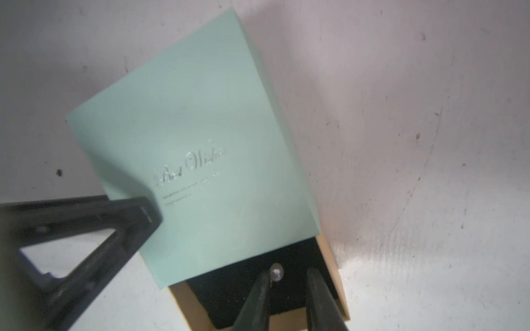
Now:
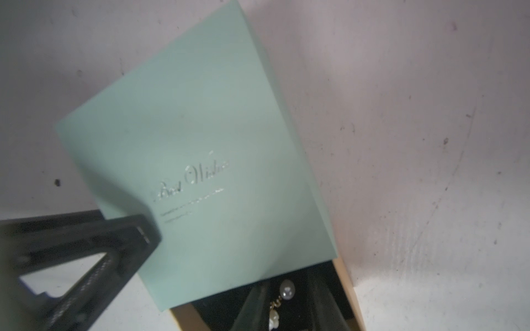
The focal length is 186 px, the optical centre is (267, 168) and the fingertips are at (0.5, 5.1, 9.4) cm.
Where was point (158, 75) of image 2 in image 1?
[162, 71]
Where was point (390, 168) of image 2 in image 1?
[370, 160]
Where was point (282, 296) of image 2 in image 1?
[272, 278]
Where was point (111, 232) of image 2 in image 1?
[119, 210]
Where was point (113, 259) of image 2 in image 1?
[120, 235]
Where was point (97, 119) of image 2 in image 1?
[104, 110]
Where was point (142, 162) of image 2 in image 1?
[145, 150]
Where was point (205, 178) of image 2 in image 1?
[204, 164]
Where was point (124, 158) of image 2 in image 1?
[128, 146]
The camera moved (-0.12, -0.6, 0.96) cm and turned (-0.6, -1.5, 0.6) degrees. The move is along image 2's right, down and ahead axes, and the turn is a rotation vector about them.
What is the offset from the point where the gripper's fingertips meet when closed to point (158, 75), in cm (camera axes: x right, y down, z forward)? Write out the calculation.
In image 1: (162, 71)
Lens distortion: small
With the camera's turn undone = (162, 71) rotated by (0.6, 1.5, -0.6) degrees = (167, 71)
Shift in x = 167 - 158 = 9 px, too small to triangulate
Estimated depth ≈ 7.7 cm
Right of the camera ≈ -4.5 cm
Down from the camera ≈ -3.6 cm
Offset = (right, down, depth) - fingertips = (-4.5, -3.6, 7.7) - (0.5, 5.1, 9.4) = (-5.0, -8.7, -1.7) cm
Would closing now pinch that exact spot? no
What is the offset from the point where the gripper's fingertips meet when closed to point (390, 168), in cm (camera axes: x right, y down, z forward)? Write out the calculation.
In image 1: (370, 160)
Lens distortion: small
With the camera's turn undone = (370, 160) rotated by (0.6, 1.5, -0.6) degrees = (376, 157)
Shift in x = 376 - 390 = -14 px
Pixels from centre = 376 - 267 = 109 px
Depth = (focal length × move right - pixels from centre × move ahead) / shift = (186 × (-0.12) - 109 × 0.96) / (-14) = (-22.32 - 104.64) / (-14) = -126.96 / (-14) = 9.1 cm
Right of the camera = (x - centre x) × depth / focal length = (390 - 267) × 9.1 / 186 = 6.0 cm
Down from the camera = (y - centre y) × depth / focal length = (168 - 168) × 9.1 / 186 = 0.0 cm
Offset = (right, down, depth) - fingertips = (6.0, 0.0, 9.1) - (0.5, 5.1, 9.4) = (5.5, -5.1, -0.3) cm
Would closing now pinch that exact spot? no
